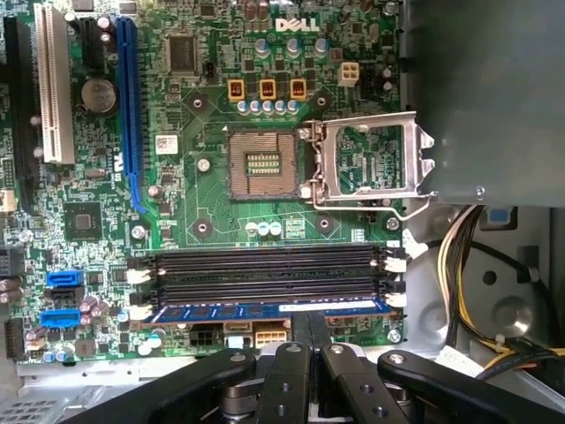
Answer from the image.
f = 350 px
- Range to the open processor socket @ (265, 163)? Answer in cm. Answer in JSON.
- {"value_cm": 21.2}
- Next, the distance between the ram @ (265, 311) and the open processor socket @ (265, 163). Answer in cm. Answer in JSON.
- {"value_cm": 8.7}
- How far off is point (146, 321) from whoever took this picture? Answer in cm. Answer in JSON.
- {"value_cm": 21.2}
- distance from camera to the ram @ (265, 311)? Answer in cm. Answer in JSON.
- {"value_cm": 19.5}
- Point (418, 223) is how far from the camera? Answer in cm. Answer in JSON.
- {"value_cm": 22.9}
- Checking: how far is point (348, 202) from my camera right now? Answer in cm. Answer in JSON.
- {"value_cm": 21.6}
